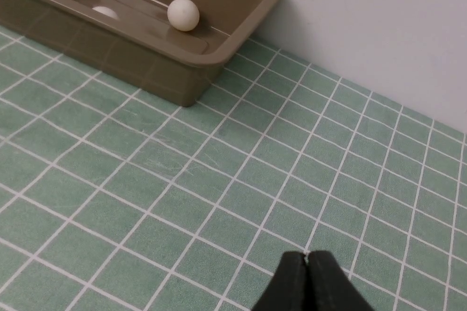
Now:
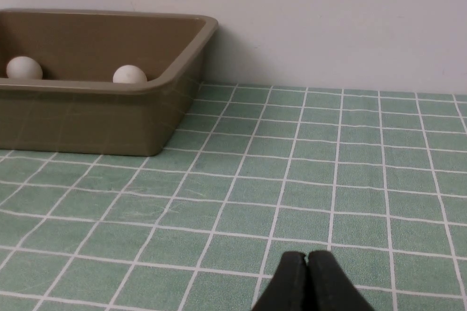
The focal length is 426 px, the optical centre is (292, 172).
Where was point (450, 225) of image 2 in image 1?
[406, 267]
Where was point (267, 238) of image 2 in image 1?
[258, 227]
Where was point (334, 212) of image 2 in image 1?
[319, 221]
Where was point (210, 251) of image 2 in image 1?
[210, 222]
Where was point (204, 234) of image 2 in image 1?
[208, 204]
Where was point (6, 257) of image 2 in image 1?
[43, 170]
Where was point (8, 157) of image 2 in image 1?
[57, 60]
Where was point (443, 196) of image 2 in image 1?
[411, 237]
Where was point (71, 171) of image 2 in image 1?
[110, 97]
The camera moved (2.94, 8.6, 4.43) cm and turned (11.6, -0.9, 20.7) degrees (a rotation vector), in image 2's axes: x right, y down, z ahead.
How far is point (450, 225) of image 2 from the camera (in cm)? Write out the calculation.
In image 1: (406, 267)
Lens distortion: small
Without the rotation = (406, 267) rotated by (-11.6, 0.9, -20.7) degrees = (464, 310)
Disparity in y = 310 - 225 = 85 px
Pixels from centre = 310 - 172 = 138 px
Depth = (focal length · move down - pixels from centre · move ahead) / disparity = (426 · 8.6 - 138 · 4.43) / 85 = (3663.6 - 611.34) / 85 = 3052.26 / 85 = 35.9 cm
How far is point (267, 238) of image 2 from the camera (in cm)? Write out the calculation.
In image 1: (258, 227)
Lens distortion: small
Without the rotation = (258, 227) rotated by (-11.6, 0.9, -20.7) degrees = (302, 324)
Disparity in y = 324 - 238 = 86 px
Pixels from centre = 324 - 172 = 152 px
Depth = (focal length · move down - pixels from centre · move ahead) / disparity = (426 · 8.6 - 152 · 4.43) / 86 = (3663.6 - 673.36) / 86 = 2990.24 / 86 = 34.8 cm
